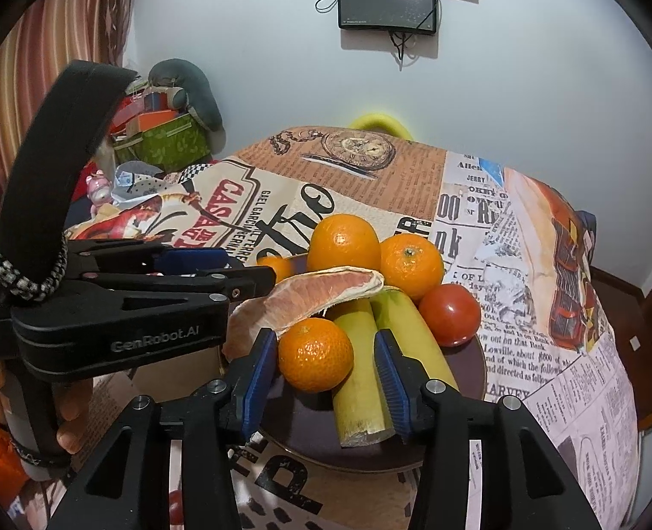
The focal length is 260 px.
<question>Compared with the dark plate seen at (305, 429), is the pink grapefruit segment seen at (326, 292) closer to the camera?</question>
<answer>no</answer>
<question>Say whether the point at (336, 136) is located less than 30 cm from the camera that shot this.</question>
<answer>no</answer>
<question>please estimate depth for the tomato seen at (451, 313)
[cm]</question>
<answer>approximately 16.9 cm</answer>
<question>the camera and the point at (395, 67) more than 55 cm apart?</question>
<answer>yes</answer>
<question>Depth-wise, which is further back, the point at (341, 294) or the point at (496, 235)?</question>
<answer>the point at (496, 235)</answer>
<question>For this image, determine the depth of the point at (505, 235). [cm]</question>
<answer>approximately 27.3 cm</answer>
